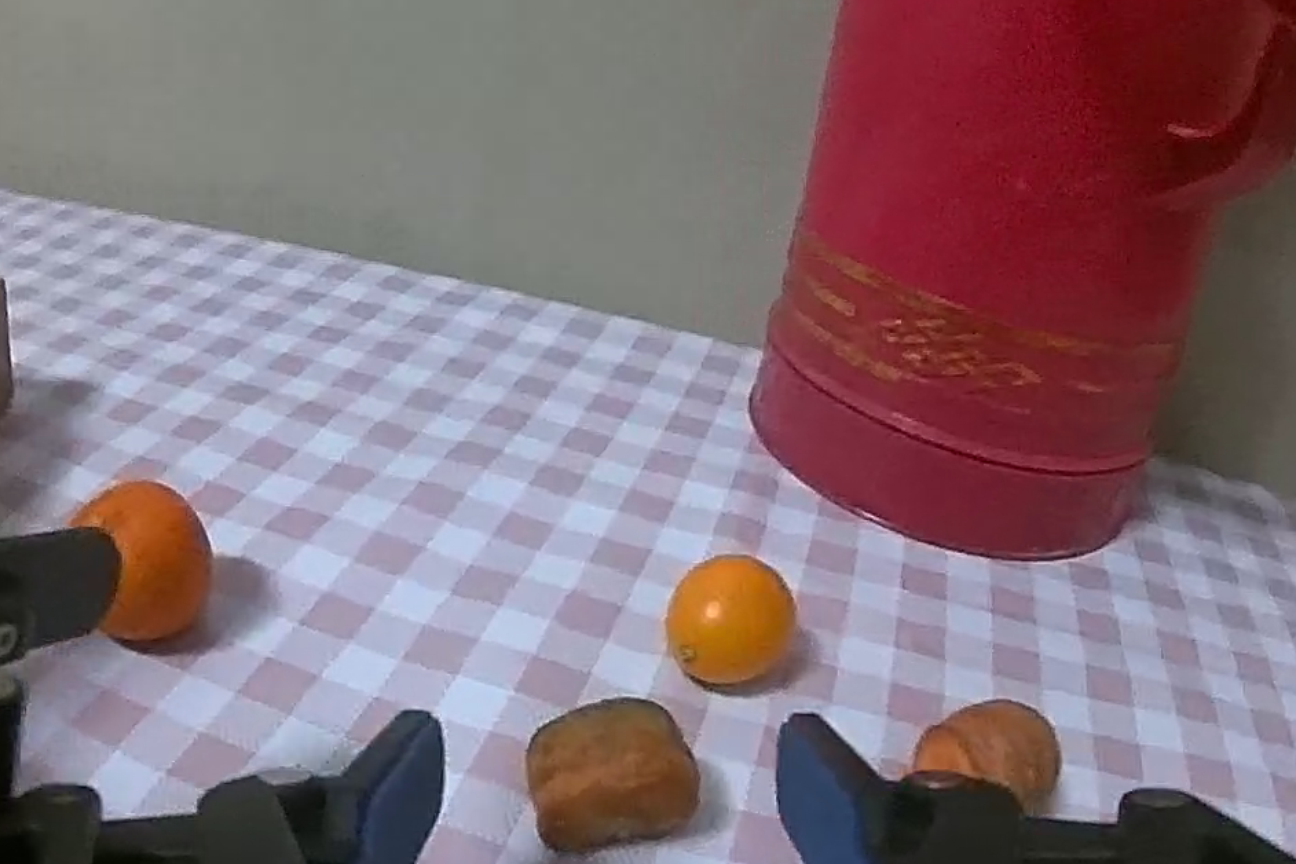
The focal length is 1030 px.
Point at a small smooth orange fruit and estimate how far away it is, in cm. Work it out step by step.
Location: (731, 618)
Opposite edges: (733, 555), (733, 692)
Span in pixels = 692 − 555 = 137 px
Real span ≈ 3.3 cm
Distance = focal length × real span ÷ span in pixels = 1030 × 3.3 ÷ 137 = 24.8 cm
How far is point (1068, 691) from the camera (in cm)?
26.6
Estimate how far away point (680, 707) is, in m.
0.245
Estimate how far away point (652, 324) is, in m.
0.484
